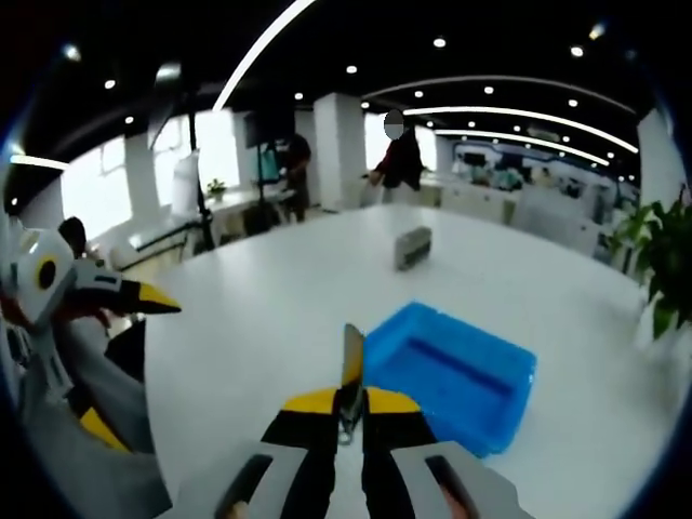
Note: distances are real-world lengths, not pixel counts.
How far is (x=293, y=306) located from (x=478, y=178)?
530.1 cm

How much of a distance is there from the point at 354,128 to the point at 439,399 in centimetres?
433.1

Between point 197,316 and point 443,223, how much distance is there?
85.5 centimetres

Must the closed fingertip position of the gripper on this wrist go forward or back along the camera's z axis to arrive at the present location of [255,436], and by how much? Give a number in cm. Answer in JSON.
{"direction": "forward", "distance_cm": 4.5}

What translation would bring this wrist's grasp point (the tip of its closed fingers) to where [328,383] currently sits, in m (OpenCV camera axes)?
(-0.028, 0.061, 0.112)

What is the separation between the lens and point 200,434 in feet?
0.520

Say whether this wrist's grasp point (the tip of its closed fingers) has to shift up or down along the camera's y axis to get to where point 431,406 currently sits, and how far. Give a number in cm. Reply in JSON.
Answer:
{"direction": "down", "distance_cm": 7.4}

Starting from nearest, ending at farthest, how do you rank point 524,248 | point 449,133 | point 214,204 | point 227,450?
point 227,450 → point 524,248 → point 214,204 → point 449,133

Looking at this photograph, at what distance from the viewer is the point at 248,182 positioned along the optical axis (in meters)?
3.979

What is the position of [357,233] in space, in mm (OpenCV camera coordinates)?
(25, -132, 727)

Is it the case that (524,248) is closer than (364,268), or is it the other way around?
(364,268)

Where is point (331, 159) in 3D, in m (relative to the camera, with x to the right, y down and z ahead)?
(-0.324, -2.061, 3.742)

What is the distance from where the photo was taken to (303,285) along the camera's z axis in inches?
17.15

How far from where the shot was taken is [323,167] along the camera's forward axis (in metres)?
3.975

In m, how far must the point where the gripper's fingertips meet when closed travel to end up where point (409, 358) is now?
0.159

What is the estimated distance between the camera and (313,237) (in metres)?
0.710

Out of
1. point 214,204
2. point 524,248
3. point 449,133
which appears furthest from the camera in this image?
point 449,133

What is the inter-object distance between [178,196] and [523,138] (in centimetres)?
629.7

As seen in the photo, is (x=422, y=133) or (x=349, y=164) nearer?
(x=349, y=164)

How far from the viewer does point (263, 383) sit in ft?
0.766

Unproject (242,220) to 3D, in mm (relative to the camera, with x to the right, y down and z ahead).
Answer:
(-1344, -685, 2613)

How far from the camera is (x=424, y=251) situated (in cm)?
50.4

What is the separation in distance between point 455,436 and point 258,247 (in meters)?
0.671

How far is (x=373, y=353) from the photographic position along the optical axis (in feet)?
0.791

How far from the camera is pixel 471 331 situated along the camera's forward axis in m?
0.228

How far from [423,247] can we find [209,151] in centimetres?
448.4

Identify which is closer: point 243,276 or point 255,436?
point 255,436
